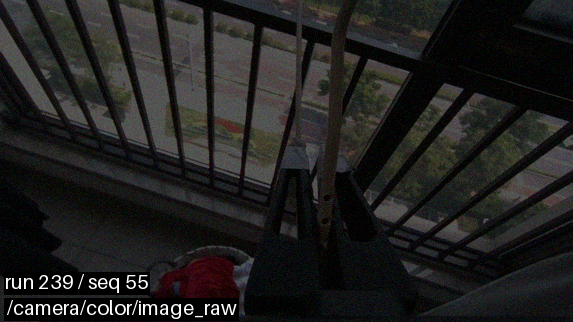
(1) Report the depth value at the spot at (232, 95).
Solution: 86.1 cm from the camera.
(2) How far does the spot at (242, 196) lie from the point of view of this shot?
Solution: Around 119.9 cm.
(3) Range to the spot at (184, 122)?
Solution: Roughly 102.6 cm from the viewpoint.
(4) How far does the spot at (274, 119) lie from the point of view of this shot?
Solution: The spot at (274, 119) sits about 89.0 cm away.
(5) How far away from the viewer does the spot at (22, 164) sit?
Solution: I'd say 138.0 cm.
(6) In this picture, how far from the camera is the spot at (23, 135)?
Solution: About 125.3 cm.
